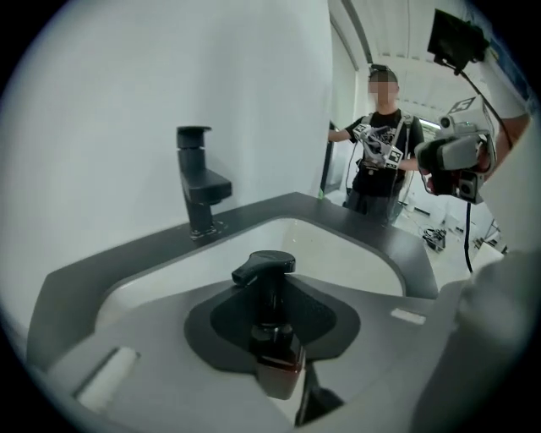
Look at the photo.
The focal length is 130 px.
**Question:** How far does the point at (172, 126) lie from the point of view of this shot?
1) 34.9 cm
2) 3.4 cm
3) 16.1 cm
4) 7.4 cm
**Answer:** 3

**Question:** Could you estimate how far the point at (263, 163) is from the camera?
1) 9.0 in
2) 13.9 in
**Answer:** 2

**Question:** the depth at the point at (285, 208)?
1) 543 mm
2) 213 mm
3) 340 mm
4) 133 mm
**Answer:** 3

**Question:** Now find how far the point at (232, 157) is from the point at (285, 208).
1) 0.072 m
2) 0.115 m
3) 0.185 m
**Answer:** 3

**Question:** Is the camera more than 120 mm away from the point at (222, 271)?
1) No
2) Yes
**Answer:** 2

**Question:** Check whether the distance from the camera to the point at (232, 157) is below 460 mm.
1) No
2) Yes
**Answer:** 2

